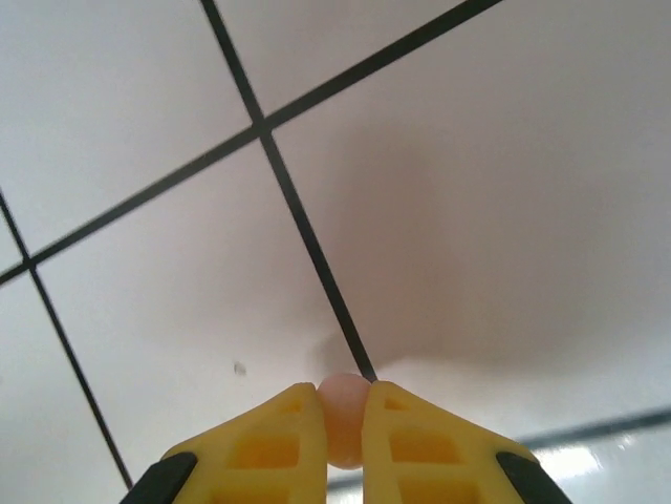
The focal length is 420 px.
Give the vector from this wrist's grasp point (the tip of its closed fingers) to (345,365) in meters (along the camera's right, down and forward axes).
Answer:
(0.001, -0.005, 0.019)

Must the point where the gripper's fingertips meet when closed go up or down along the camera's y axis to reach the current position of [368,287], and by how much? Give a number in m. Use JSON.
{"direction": "up", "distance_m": 0.026}

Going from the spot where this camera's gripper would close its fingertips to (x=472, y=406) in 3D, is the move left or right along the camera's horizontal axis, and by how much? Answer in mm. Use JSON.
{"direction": "right", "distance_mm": 32}

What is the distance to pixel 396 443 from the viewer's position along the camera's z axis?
0.226 ft

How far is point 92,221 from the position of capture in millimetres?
131

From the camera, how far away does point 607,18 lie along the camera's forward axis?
83 millimetres

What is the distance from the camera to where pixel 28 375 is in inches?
5.95

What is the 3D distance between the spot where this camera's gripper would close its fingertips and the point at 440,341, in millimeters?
30

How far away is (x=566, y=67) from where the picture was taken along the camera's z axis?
0.087 m

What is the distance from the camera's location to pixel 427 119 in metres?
0.096

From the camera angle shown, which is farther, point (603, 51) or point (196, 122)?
point (196, 122)

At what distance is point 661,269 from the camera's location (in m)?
0.087

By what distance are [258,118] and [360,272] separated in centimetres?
4.8

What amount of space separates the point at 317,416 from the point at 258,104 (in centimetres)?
7.8

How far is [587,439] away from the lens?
97 millimetres

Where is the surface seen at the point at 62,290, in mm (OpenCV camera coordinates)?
(-93, 12, 140)

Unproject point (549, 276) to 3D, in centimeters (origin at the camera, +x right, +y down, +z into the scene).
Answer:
(4.9, 0.5, 9.4)

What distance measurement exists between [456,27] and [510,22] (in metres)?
0.011

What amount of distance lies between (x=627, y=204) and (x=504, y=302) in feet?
0.108

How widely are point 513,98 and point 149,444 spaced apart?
0.149 m

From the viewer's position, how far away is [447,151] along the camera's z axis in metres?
0.096

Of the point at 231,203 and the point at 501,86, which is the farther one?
the point at 231,203

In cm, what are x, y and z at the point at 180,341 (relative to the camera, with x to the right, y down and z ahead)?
(-4.8, 2.6, 12.8)

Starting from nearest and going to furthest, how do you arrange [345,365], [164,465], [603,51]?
[164,465] < [603,51] < [345,365]

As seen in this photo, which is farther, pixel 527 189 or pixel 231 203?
pixel 231 203

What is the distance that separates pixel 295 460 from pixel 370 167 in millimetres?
67

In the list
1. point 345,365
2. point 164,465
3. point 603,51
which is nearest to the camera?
point 164,465
